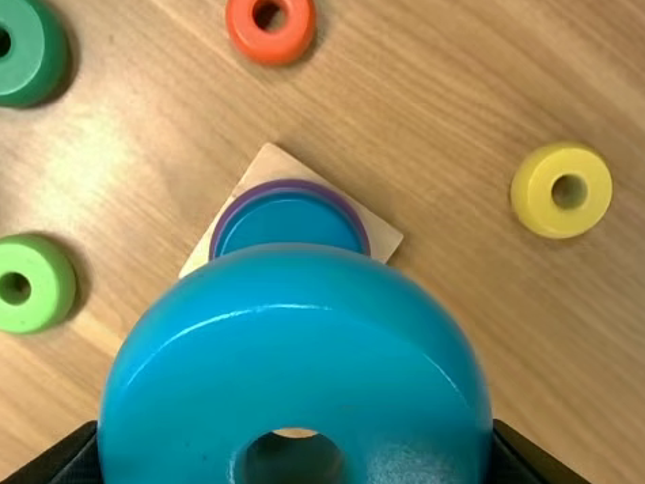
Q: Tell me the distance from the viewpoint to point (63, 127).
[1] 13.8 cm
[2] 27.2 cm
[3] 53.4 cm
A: 2
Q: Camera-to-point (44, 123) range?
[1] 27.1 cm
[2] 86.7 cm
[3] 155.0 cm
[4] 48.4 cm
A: 1
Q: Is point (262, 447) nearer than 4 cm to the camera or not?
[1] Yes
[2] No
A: 2
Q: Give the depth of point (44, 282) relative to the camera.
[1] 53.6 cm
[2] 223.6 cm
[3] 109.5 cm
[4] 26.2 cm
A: 4
